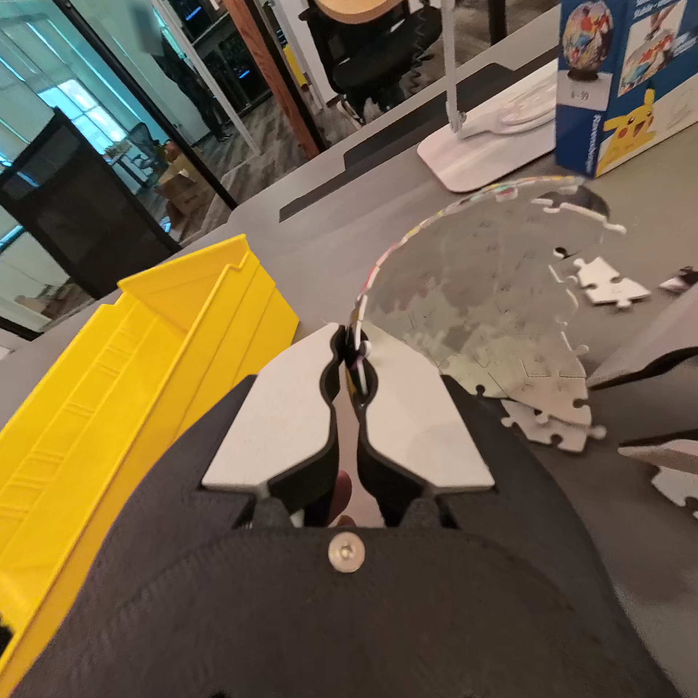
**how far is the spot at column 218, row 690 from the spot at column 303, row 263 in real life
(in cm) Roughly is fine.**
38

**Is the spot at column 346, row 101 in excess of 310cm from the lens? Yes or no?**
no

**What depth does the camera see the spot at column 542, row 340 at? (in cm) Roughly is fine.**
17

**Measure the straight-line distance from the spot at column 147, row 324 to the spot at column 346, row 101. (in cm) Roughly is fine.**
256

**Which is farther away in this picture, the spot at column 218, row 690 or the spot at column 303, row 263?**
spot at column 303, row 263

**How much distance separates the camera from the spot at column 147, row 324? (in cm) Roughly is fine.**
36

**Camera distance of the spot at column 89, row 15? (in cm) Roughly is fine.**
377

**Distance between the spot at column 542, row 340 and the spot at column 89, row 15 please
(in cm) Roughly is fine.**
658

